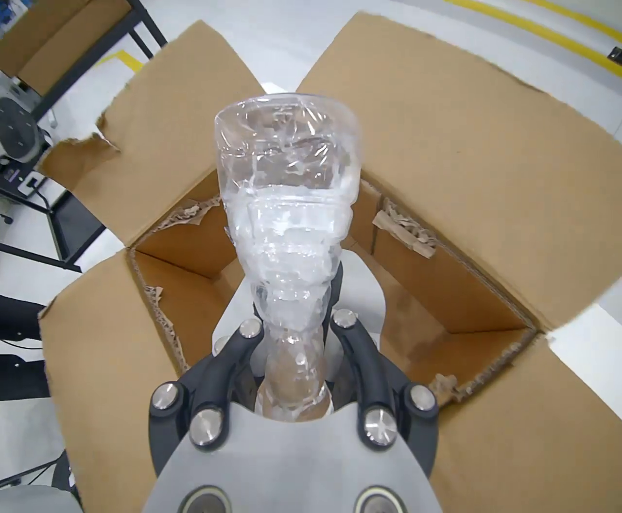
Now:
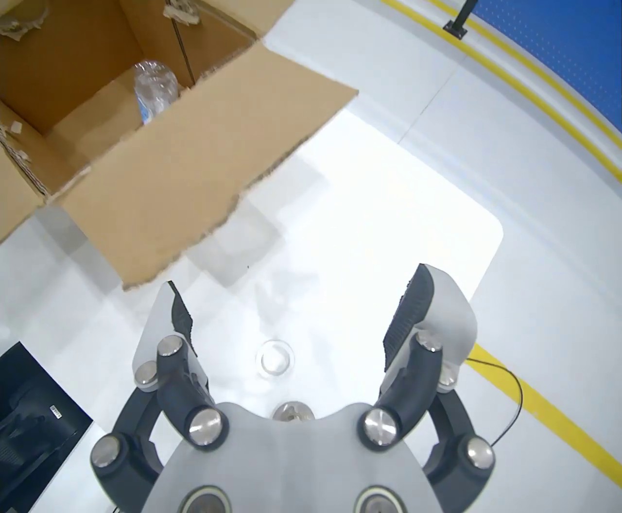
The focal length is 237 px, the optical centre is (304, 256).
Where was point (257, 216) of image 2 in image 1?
hidden
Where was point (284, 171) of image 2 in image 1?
hidden
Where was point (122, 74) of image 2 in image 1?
hidden
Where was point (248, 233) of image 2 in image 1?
hidden
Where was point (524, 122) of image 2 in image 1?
out of view
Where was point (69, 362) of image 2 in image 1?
out of view
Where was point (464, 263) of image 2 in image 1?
out of view
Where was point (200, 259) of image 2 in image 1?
hidden
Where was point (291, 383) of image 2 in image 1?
out of view
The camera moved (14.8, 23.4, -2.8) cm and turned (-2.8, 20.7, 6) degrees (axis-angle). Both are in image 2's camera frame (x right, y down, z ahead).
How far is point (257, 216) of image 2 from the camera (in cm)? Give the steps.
In image 1: hidden, so can't triangulate
Depth ≈ 34.5 cm
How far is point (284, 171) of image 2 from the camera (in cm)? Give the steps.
In image 1: hidden, so can't triangulate
Depth ≈ 36.5 cm
